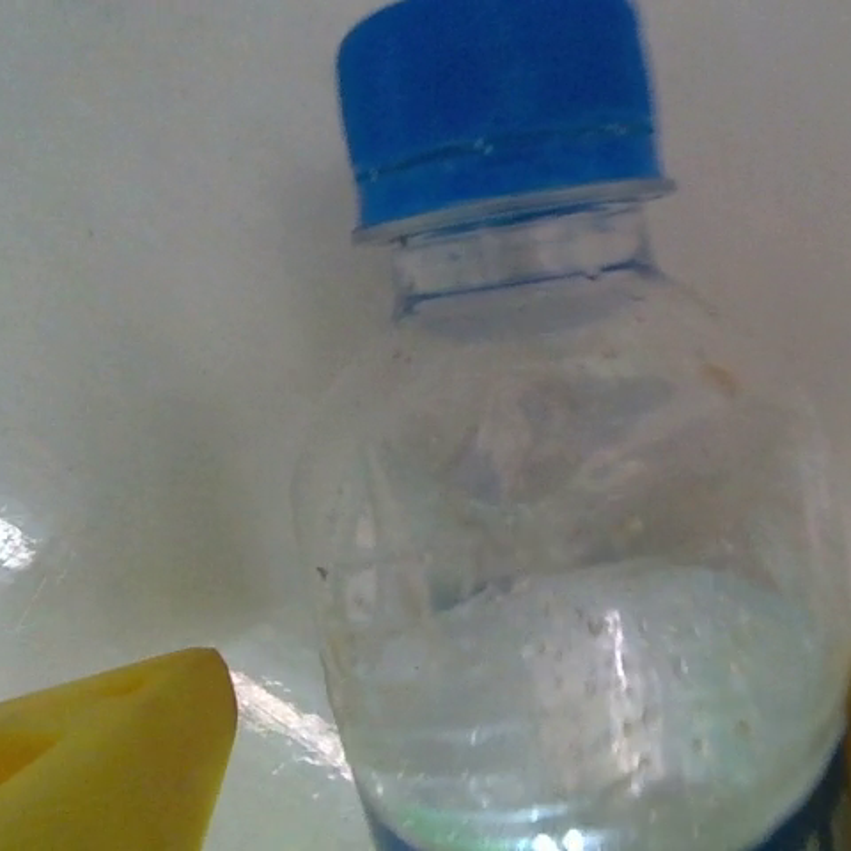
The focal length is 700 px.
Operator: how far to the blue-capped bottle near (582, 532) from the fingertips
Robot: It measures 1.2 in.
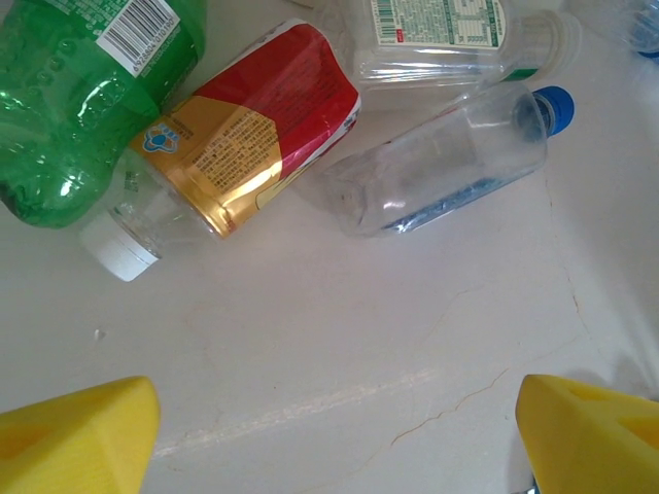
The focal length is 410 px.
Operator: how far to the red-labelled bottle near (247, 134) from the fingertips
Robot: It measures 4.4 in.
